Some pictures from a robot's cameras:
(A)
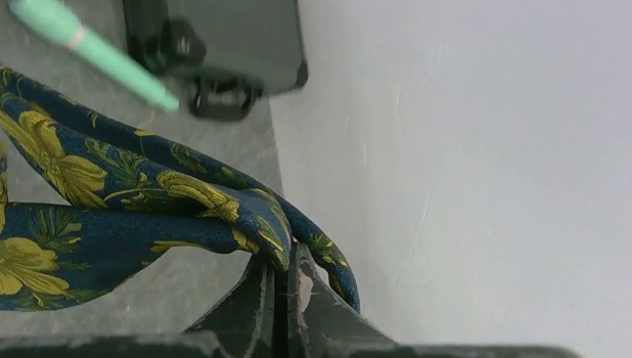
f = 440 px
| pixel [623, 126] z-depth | 63.8 cm |
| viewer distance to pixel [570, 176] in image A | 67.4 cm |
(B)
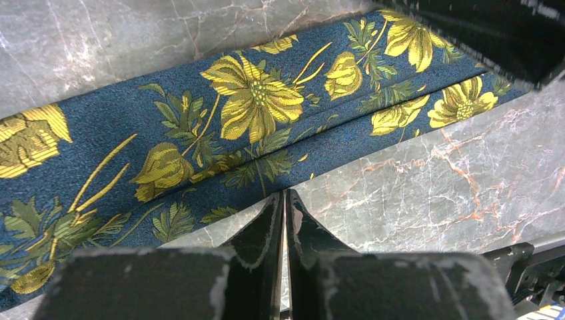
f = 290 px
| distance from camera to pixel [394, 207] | 18.8 cm |
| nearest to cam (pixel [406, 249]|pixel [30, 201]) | pixel [30, 201] |
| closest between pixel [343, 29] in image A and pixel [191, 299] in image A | pixel [191, 299] in image A |
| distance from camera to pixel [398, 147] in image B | 17.2 cm |
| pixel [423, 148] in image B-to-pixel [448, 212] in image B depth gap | 3.1 cm |
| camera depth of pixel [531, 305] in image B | 30.2 cm |
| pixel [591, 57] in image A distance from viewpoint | 65.1 cm |
